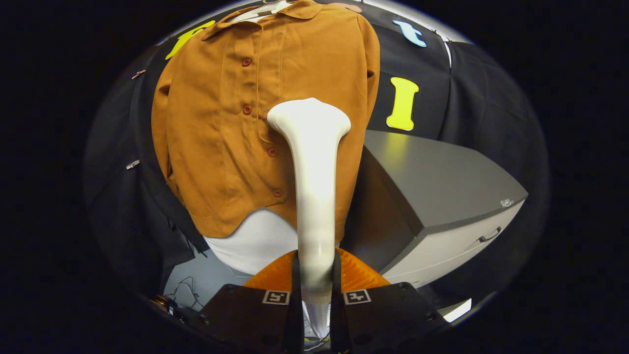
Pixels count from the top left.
Q: Give me the range from the camera to the spot at 357,67. In cm, please.
A: Roughly 16.9 cm.
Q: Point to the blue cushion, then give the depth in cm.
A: Can't see any blue cushion.
Q: Farther one, the spot at 215,164 or the spot at 401,242?
A: The spot at 215,164.
